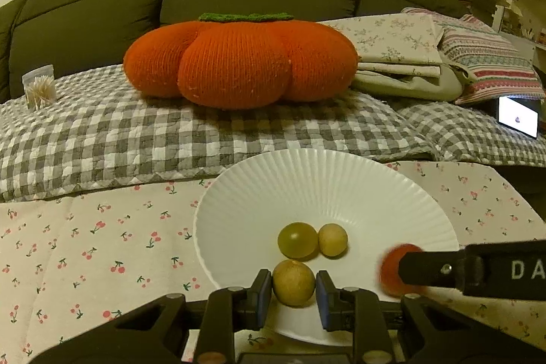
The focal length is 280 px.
Against the lit phone near (519,117), in depth from the camera, the red tomato near (390,270) is closer.
In terms of distance from the viewer, the lit phone near (519,117) is, compared with the small tan fruit near (332,240), farther.
To reach the orange pumpkin cushion near (237,62), the cherry-print cloth near (90,244) would have to move horizontally in the image, toward the right.
For the white ribbed plate near (336,183) versus the small tan fruit near (332,240) in the camera frame, the vertical direction is up.
The green grape near (297,240) lies, in relation to the red tomato near (390,270), on the left side of it in the image.
The round tan fruit near (294,283) is the target; the vertical direction the lit phone near (519,117) needs to travel in the image is down.
the orange pumpkin cushion near (237,62) is the destination; in depth from the camera, the round tan fruit near (294,283) goes farther
